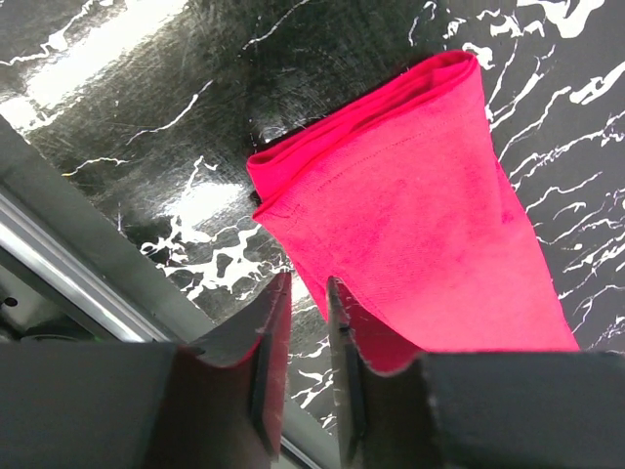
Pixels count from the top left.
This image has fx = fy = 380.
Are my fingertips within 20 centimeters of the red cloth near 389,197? Yes
